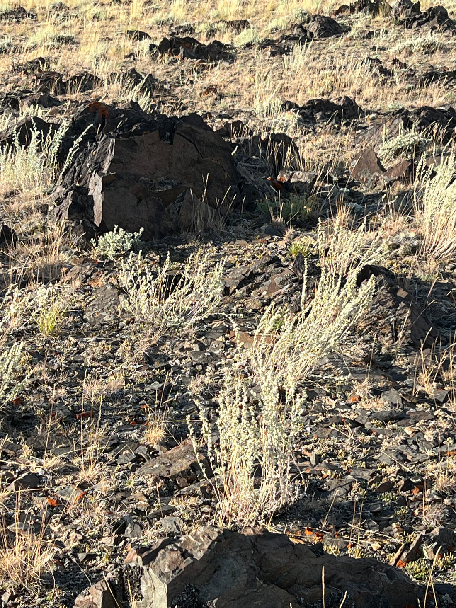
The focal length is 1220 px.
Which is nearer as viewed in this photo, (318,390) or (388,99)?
(318,390)

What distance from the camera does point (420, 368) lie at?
8.18 metres

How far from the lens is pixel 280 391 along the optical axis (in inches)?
295

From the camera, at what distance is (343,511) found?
19.1 feet

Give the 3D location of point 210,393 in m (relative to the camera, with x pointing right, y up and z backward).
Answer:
(-0.11, -0.56, -7.62)

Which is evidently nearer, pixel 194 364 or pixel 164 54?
pixel 194 364

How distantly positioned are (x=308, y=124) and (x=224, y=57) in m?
9.26

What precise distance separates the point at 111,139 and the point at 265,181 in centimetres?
235

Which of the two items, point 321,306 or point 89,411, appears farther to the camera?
point 321,306

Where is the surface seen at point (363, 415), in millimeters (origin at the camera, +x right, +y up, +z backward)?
(800, -655, -7211)

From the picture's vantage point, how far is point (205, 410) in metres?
6.43

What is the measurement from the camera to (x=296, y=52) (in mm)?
27453

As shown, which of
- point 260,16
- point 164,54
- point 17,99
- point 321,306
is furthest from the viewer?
point 260,16

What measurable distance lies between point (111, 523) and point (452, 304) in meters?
4.99

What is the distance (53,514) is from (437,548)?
5.82 feet

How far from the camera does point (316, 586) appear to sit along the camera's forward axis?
4340 millimetres

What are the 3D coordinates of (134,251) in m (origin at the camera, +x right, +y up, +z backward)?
(-0.85, 0.48, -11.08)

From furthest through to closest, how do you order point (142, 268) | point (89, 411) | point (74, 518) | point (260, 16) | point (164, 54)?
1. point (260, 16)
2. point (164, 54)
3. point (142, 268)
4. point (89, 411)
5. point (74, 518)

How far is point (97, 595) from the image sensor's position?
4309 mm

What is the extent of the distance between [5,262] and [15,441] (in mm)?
4442

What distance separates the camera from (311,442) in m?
6.78

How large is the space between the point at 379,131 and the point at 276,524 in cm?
1206

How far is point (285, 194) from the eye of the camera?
1376 cm
